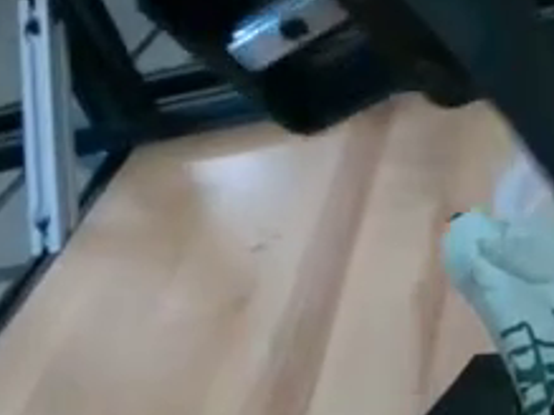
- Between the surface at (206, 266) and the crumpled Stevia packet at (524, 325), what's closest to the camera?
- The crumpled Stevia packet at (524, 325)
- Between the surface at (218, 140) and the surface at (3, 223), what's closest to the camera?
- The surface at (218, 140)
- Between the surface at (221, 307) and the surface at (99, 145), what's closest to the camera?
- The surface at (221, 307)
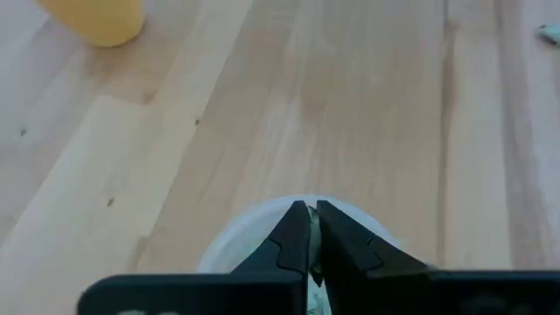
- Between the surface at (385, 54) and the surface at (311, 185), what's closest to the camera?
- The surface at (311, 185)
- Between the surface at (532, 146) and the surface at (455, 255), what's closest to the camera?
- The surface at (455, 255)
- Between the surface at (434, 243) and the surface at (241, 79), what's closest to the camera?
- The surface at (434, 243)
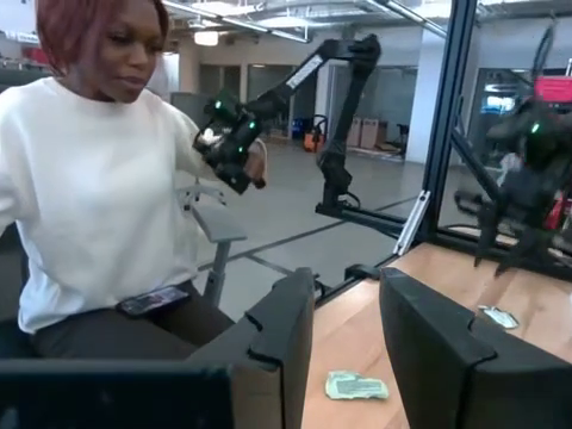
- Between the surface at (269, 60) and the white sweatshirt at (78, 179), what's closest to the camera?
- The white sweatshirt at (78, 179)
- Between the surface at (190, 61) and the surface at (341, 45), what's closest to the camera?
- The surface at (341, 45)
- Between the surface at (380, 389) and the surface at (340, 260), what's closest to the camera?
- The surface at (380, 389)
